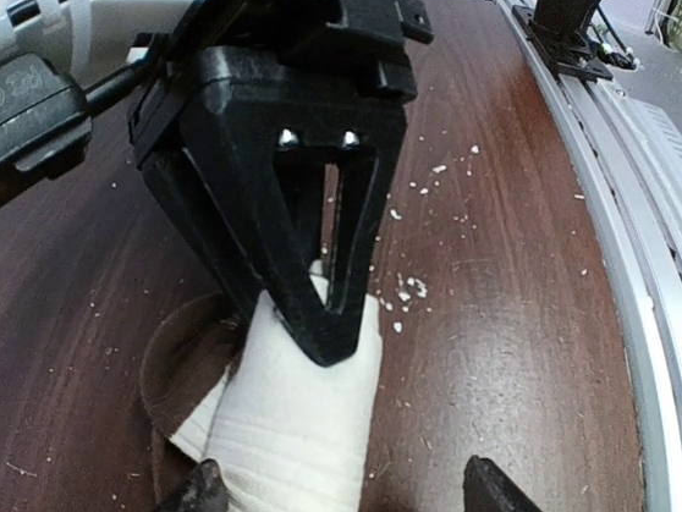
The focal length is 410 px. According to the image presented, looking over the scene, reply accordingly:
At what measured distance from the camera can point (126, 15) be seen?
81 mm

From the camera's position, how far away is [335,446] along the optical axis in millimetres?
98

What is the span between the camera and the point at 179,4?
0.086 metres

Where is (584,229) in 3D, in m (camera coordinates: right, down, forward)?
(0.130, -0.015, 0.193)

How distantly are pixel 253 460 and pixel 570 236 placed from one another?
0.181 m

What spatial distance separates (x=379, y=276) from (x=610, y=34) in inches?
19.63

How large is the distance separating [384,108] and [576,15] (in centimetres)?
36.7

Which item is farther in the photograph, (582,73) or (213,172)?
(582,73)

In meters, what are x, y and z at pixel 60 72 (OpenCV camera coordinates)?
(-0.063, -0.042, 0.071)

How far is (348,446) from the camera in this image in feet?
0.328

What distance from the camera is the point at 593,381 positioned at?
0.458ft

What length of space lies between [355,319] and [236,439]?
0.047 metres

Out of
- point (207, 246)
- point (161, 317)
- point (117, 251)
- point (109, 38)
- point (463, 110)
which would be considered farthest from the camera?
point (463, 110)

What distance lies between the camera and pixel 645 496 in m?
0.107

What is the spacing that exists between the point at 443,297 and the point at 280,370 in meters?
0.085

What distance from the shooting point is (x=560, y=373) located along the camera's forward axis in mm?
143

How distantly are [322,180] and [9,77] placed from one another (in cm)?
11.1

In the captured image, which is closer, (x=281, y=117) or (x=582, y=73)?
(x=281, y=117)

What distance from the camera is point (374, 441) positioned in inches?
5.09

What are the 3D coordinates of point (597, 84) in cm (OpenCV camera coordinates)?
(23.7, -16.1, 31.0)

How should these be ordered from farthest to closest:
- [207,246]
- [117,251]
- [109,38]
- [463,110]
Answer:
[463,110] → [117,251] → [207,246] → [109,38]

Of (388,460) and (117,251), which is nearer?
(388,460)

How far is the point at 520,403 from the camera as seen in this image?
0.136 m
